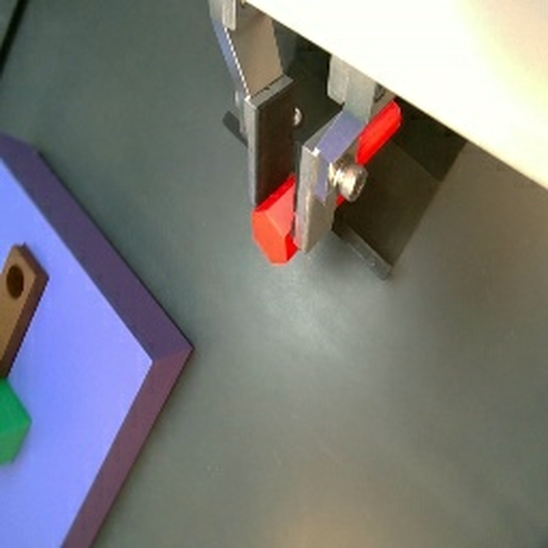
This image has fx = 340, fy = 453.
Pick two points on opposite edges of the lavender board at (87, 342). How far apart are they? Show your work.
True span ≈ 12.3 cm
Opposite edges: (24, 342), (187, 342)
Apparent span = 187 - 24 = 163 px
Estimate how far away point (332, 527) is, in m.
0.232
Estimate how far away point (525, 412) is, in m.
0.197
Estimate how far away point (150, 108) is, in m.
0.283
